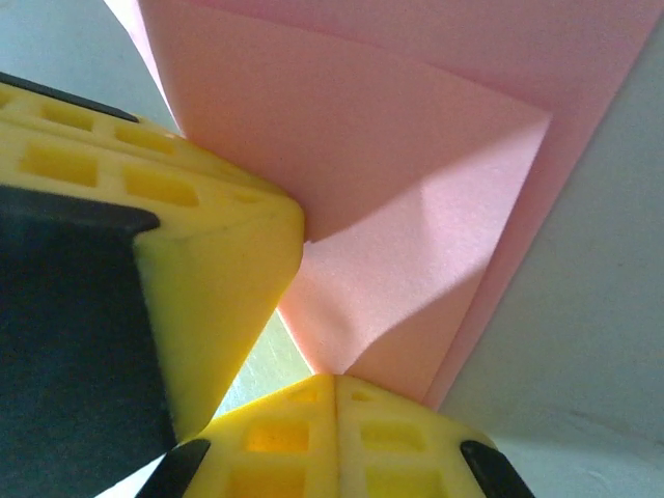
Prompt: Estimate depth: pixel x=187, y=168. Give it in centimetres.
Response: 6.9 centimetres

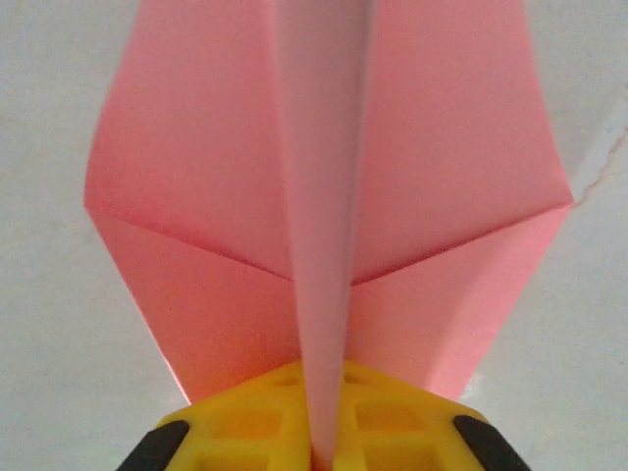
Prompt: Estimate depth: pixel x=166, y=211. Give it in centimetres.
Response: 8.2 centimetres

